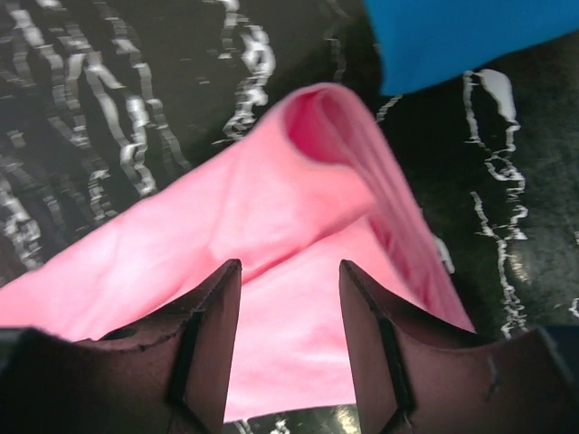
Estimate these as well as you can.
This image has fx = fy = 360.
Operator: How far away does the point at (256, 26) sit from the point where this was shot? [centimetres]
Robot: 19.6 centimetres
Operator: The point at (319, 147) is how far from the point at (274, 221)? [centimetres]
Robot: 6.1 centimetres
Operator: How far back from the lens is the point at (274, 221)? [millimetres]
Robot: 231 millimetres
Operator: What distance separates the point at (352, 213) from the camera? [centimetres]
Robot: 20.3 centimetres
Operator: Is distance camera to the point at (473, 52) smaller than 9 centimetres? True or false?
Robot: False
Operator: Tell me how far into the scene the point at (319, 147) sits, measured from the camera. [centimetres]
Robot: 19.5 centimetres
